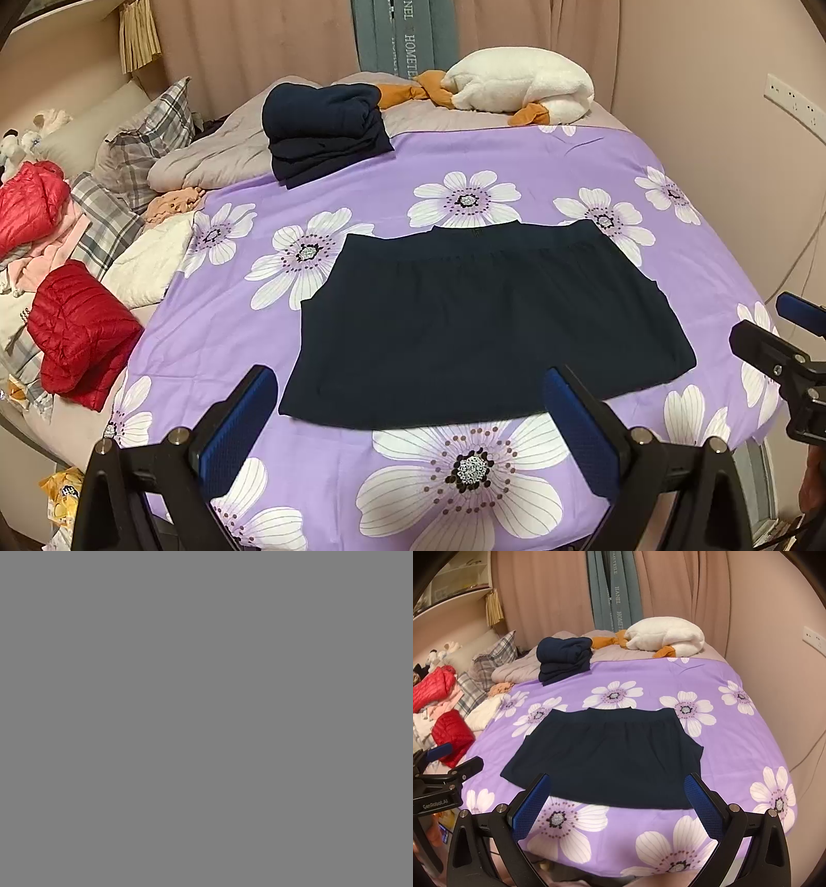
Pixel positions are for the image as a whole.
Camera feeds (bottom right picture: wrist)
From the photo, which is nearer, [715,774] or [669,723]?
[715,774]

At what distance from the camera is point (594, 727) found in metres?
0.497

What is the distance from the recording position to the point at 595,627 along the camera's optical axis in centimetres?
129.9

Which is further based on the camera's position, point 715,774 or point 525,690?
point 525,690

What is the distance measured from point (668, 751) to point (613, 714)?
227 mm

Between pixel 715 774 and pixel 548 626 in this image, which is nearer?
pixel 715 774

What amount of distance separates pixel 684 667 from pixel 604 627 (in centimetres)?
97.0

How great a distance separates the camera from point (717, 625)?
1.065 metres

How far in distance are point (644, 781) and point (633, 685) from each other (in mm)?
476

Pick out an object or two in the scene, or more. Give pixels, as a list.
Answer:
- wall (787,641)

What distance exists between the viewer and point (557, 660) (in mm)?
783

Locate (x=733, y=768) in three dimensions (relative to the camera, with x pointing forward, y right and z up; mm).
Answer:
(348, 320, -111)

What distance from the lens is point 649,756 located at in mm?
389

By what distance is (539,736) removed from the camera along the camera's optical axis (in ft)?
1.618

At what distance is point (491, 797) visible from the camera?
1.146 ft

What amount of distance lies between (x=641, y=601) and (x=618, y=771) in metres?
1.409

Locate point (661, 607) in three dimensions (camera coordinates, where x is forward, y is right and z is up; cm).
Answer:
(107.6, 38.4, 107.2)

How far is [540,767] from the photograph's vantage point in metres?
0.404
